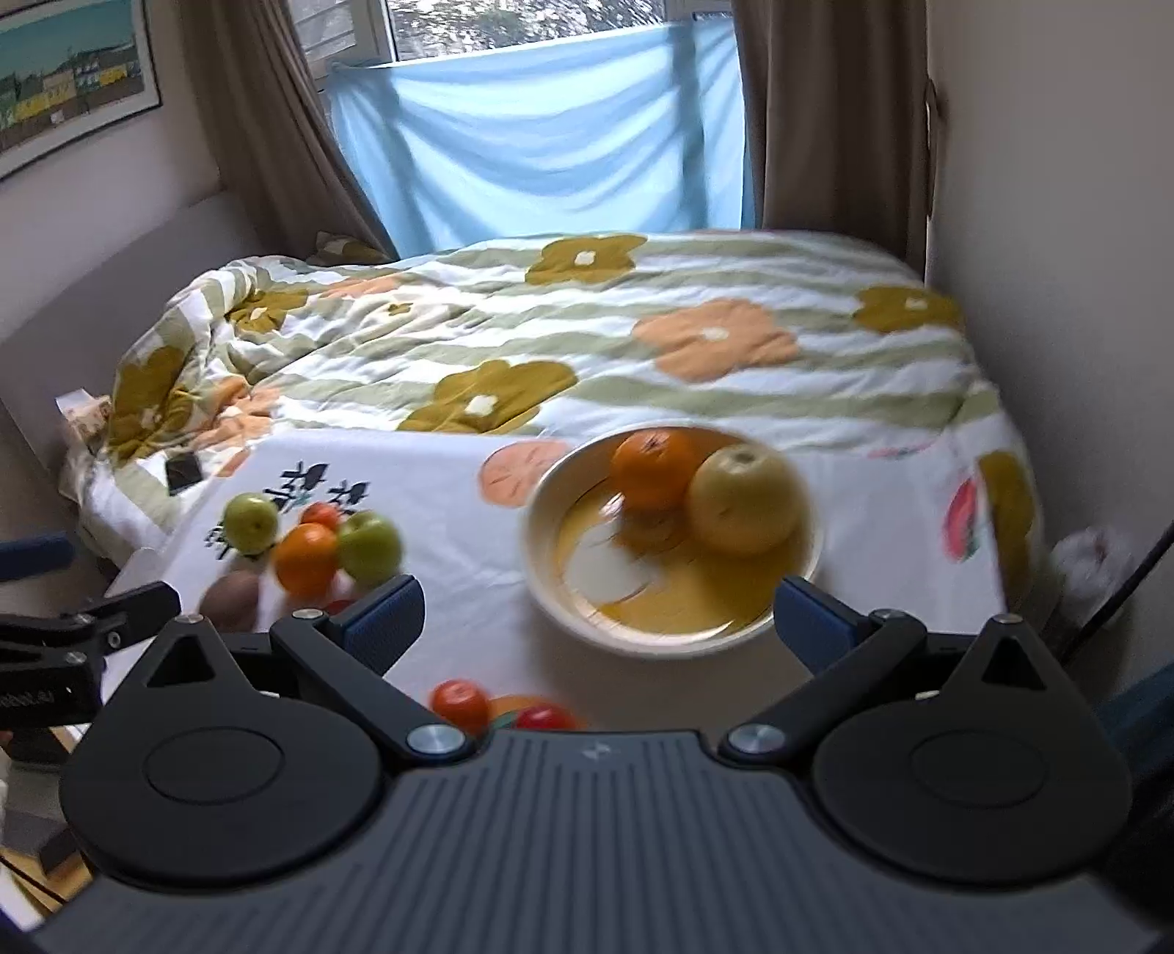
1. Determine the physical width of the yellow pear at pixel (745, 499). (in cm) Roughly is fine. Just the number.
8
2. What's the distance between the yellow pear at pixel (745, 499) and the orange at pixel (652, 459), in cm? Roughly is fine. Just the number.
7
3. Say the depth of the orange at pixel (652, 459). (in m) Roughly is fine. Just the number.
0.37
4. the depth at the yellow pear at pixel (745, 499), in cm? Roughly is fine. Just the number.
32
